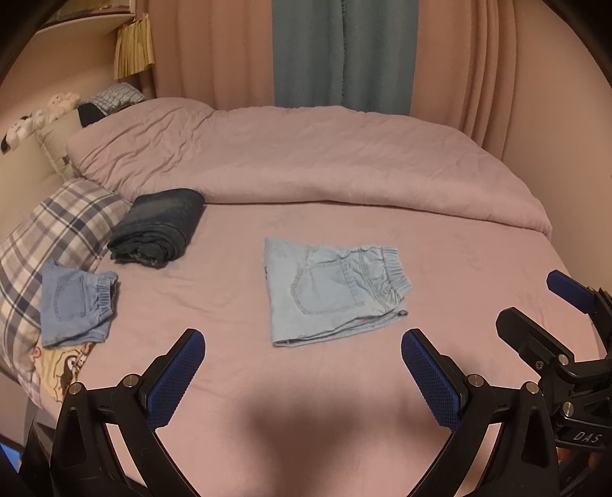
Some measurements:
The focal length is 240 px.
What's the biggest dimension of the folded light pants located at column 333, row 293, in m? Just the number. 0.251
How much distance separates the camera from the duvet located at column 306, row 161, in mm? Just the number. 595
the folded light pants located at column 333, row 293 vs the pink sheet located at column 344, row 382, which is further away folded light pants
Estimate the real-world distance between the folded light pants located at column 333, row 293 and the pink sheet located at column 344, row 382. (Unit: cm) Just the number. 15.1
